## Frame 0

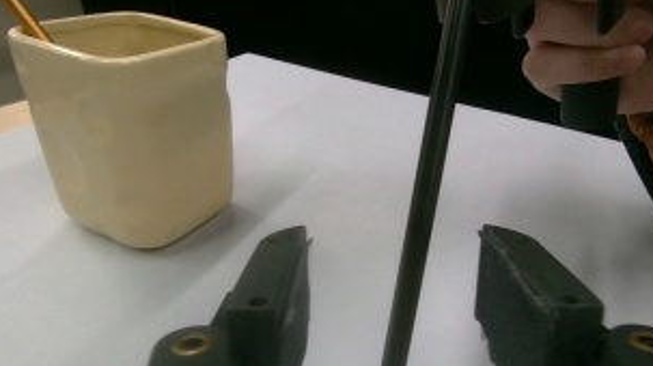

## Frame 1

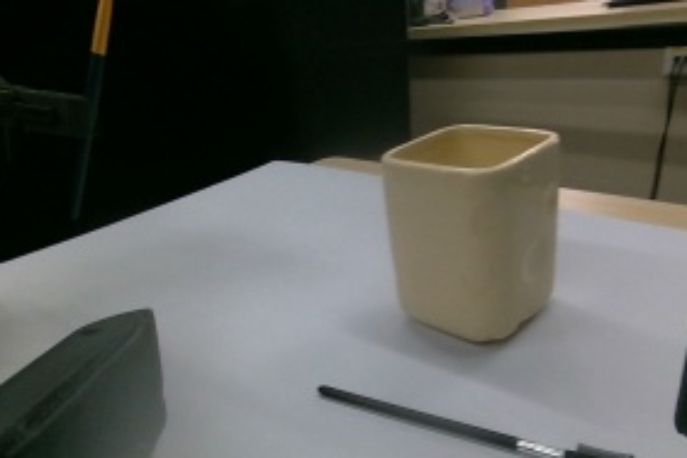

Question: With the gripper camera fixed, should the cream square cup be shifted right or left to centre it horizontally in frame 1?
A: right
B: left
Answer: B

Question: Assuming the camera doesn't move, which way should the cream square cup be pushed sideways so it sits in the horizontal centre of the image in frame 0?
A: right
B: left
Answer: A

